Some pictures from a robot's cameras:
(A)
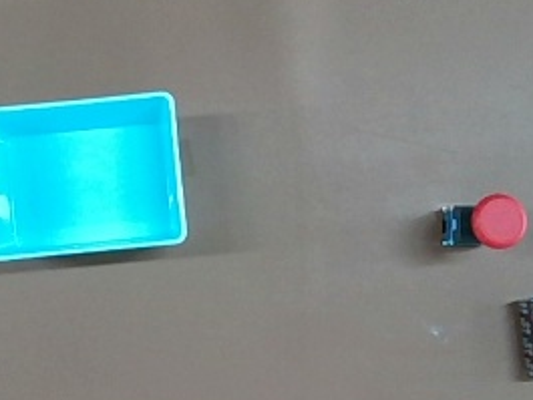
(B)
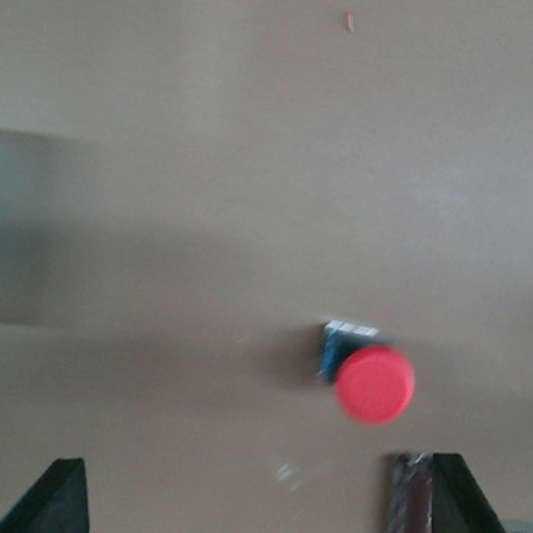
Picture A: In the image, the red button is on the right.
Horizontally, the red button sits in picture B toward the right.
